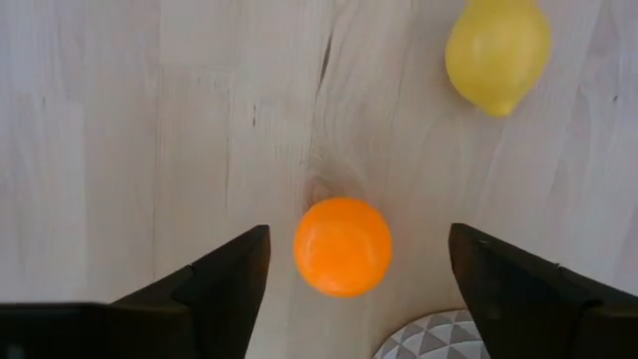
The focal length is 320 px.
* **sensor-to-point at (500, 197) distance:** 187 millimetres
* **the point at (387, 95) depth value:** 180 millimetres
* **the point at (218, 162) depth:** 193 millimetres
